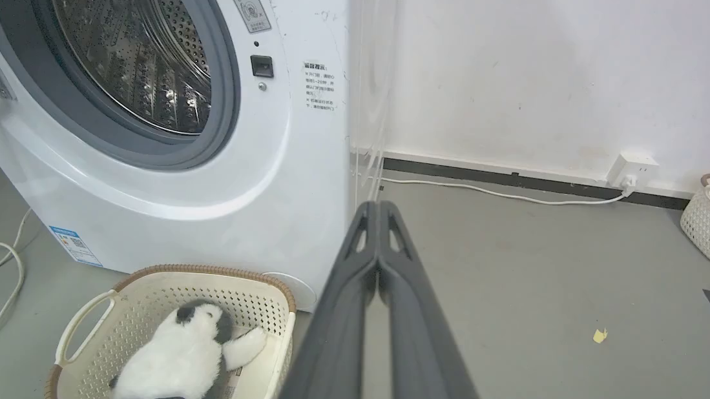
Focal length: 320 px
<question>Need depth of pixel column 350, row 33 from the camera. I need it in millimeters. No need to be exact. Just the number.</question>
<answer>277</answer>
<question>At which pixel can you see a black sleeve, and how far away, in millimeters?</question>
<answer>Black sleeve not found</answer>
<question>Calculate the distance from the plush laundry located at column 172, row 369 to pixel column 61, row 54. I need it in millimeters. No need to be exact. Just the number.</question>
<answer>481</answer>
<question>Does this frame include the washing machine? Answer yes or no.</question>
<answer>Yes</answer>
